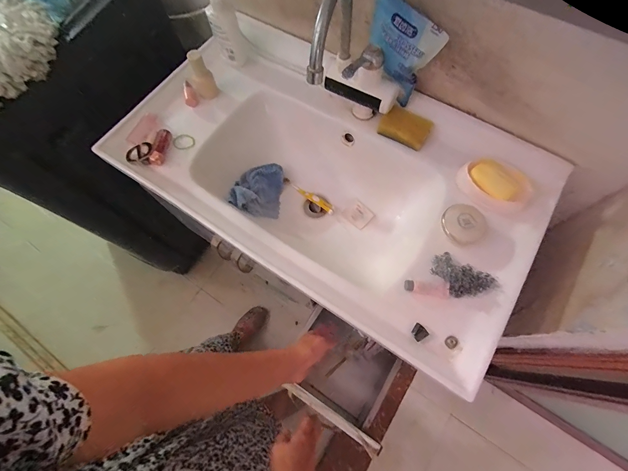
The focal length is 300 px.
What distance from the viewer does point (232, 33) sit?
0.65 m

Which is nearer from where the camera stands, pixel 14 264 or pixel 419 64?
pixel 419 64

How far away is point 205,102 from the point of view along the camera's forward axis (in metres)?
0.66

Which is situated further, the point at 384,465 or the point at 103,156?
the point at 384,465

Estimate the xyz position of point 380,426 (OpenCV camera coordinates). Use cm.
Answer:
(24.3, 69.4, 109.2)

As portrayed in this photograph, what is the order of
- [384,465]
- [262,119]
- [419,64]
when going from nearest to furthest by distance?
1. [419,64]
2. [262,119]
3. [384,465]

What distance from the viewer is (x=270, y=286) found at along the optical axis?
1.34m

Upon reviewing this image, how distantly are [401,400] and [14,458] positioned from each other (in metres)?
1.15

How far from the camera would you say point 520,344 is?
22.85 inches

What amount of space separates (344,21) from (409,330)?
50.9 centimetres

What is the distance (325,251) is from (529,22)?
516 mm

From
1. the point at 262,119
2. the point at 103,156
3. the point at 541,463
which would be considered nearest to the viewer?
the point at 103,156

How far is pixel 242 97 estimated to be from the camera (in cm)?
62.4

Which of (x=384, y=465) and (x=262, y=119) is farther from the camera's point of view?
(x=384, y=465)

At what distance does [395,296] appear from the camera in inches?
20.43

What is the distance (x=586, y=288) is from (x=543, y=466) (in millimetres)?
1291

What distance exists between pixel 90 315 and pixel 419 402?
1.50 meters

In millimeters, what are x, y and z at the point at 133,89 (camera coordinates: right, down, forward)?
(-545, -439, 906)

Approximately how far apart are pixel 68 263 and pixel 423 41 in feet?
5.32

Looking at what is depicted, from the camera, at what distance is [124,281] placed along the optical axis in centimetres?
139.8

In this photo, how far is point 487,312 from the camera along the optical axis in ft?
1.58

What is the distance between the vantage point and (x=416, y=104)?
59.6cm

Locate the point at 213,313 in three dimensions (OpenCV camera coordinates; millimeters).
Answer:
(-471, 364, 1400)
